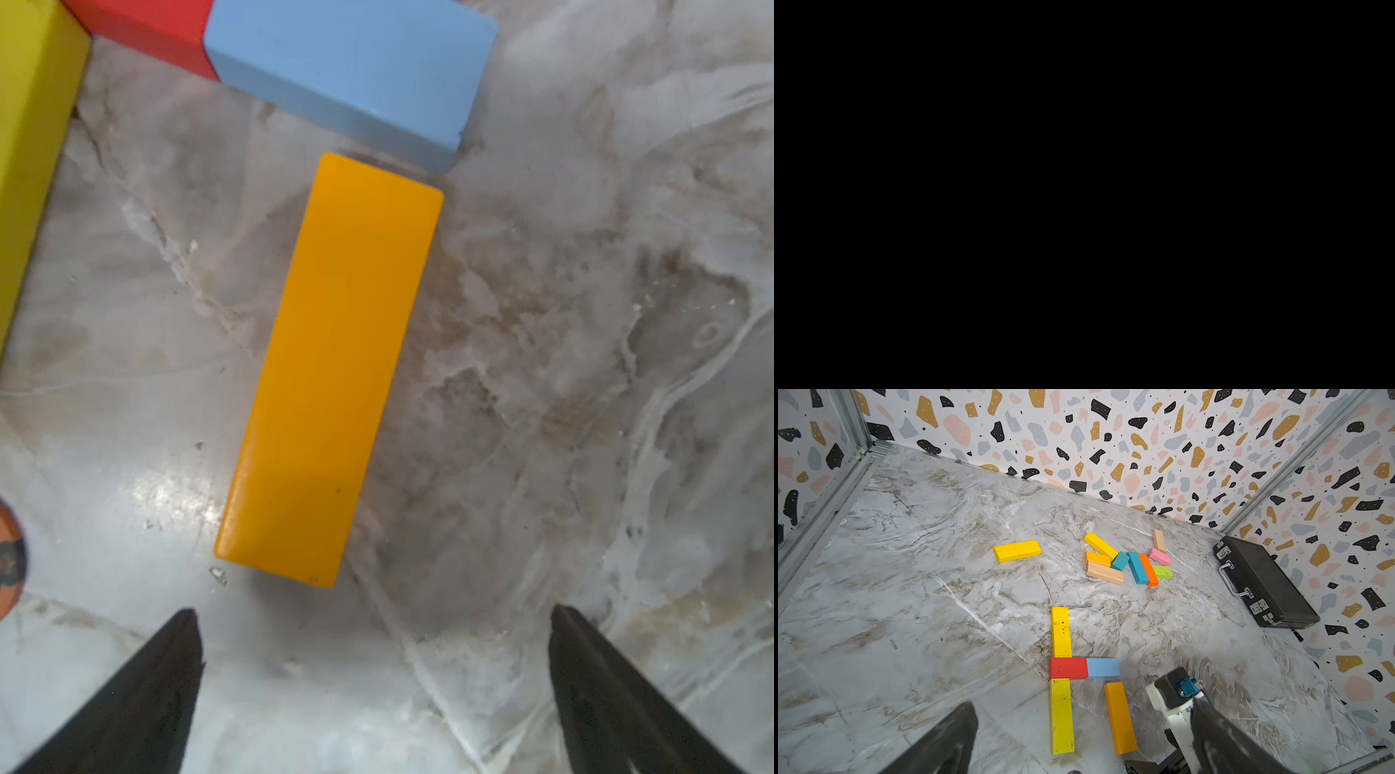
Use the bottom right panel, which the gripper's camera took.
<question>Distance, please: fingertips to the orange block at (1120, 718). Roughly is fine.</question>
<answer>About 27 cm from the orange block at (1120, 718).</answer>
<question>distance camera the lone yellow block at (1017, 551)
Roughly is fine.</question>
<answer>I'd estimate 44 cm.</answer>
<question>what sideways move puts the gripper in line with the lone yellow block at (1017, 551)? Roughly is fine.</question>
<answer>Close to 13 cm left.</answer>
